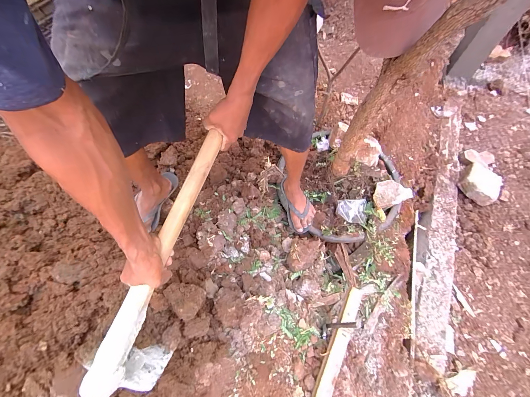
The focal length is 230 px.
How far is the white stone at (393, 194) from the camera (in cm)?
95.3
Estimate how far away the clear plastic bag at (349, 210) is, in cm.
93.9
